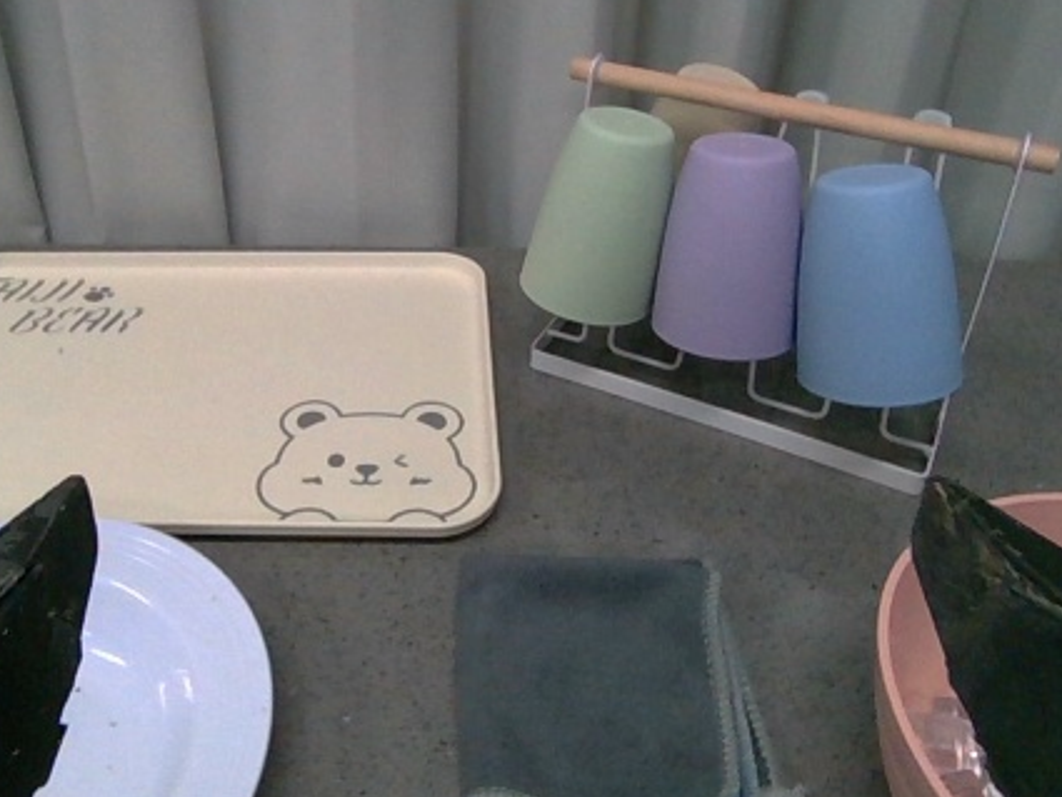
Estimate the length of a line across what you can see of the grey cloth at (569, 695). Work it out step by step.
Physical span: about 12.1 cm
Opposite edges: (458, 695), (750, 695)
Span in the image = 750 - 458 = 292 px
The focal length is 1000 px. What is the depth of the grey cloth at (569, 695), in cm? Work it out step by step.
Depth = focal length * physical span / span in the image = 1000 * 12.1 / 292 = 41.4 cm
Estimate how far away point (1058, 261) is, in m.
0.738
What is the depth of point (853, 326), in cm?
48.4
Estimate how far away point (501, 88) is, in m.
0.722
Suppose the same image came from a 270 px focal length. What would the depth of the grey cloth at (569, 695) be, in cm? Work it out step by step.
Depth = focal length * physical span / span in the image = 270 * 12.1 / 292 = 11.2 cm
